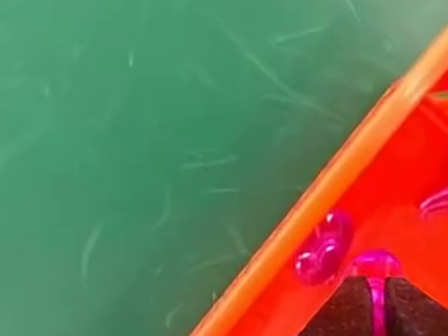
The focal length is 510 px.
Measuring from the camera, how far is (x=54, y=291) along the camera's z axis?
6.35 inches

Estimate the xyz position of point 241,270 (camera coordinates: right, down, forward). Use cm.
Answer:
(0.6, 3.1, 15.6)

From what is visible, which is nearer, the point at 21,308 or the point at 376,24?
the point at 376,24

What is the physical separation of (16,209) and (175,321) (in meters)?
0.055

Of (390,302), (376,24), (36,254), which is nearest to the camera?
(390,302)

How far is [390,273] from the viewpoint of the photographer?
0.148 metres

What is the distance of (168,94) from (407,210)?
2.96 inches

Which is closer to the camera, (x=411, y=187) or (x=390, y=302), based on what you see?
(x=390, y=302)

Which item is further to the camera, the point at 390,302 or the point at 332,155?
the point at 332,155

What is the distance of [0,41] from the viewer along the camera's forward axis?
0.477ft

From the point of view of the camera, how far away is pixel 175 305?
16.0 cm

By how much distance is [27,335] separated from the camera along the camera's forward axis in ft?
0.542

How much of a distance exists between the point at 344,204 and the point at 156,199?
54mm

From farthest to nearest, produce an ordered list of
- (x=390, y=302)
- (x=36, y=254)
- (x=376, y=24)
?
(x=36, y=254) → (x=376, y=24) → (x=390, y=302)

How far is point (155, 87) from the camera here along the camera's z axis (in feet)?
0.476

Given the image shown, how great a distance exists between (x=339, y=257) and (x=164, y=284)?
5.3 cm

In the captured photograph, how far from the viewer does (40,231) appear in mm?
157

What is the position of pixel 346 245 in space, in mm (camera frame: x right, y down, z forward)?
(36, 23, 146)

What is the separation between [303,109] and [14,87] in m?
0.075

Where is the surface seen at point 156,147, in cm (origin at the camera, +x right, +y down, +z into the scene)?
(-1.8, -0.5, 14.9)

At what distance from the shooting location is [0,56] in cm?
14.6

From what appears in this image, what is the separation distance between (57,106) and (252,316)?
3.16 inches

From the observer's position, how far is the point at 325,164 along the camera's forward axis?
146 mm
